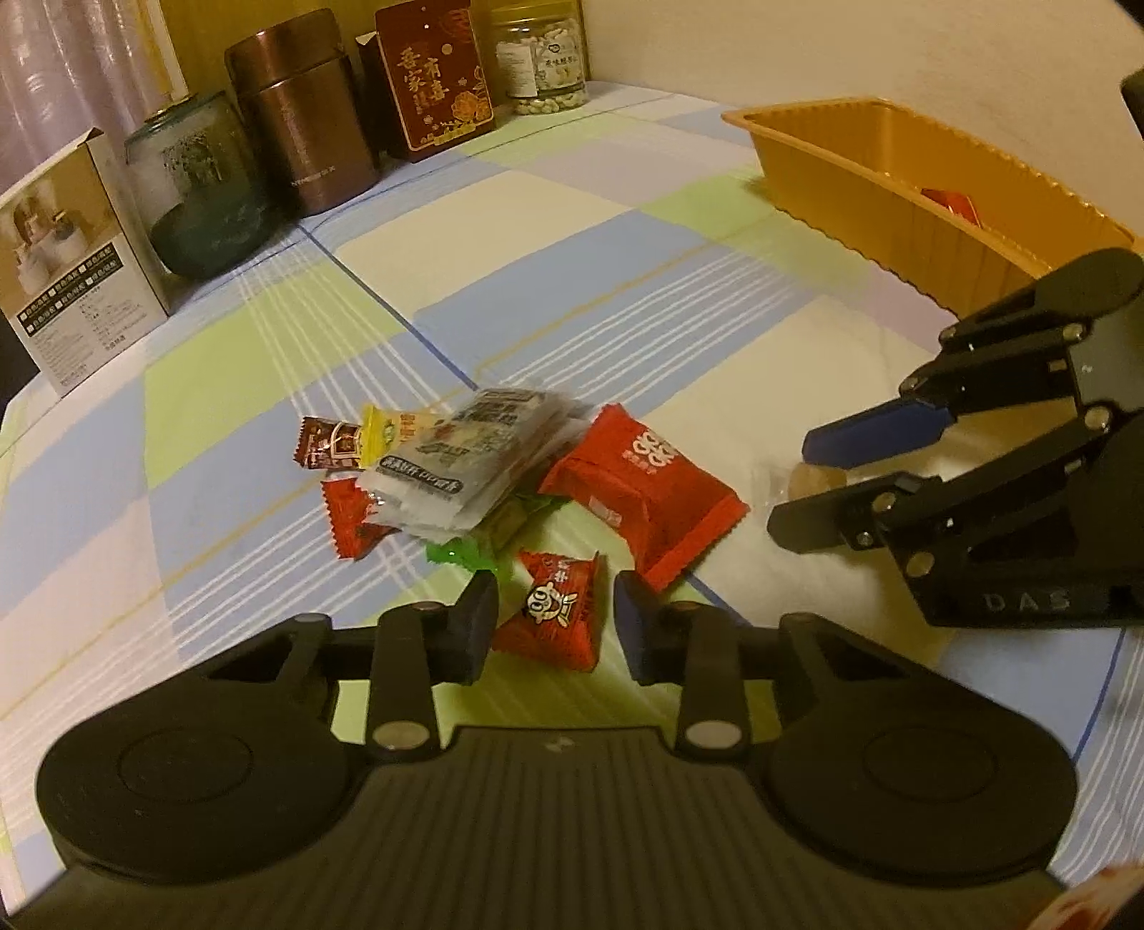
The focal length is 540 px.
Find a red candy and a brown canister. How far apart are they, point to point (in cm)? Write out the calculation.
Red candy: at (649, 492), depth ≈ 17.0 cm
Brown canister: at (292, 76), depth ≈ 34.2 cm
Difference in the image plane ≈ 43.4 cm
Depth difference = 34.2 - 17.0 = 17.2 cm
Distance = sqrt(difference in the image plane^2 + depth difference^2) = sqrt(43.4^2 + 17.2^2) = 46.7 cm
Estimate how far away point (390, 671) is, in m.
0.08
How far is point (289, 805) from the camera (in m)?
0.04
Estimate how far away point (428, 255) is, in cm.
34.2
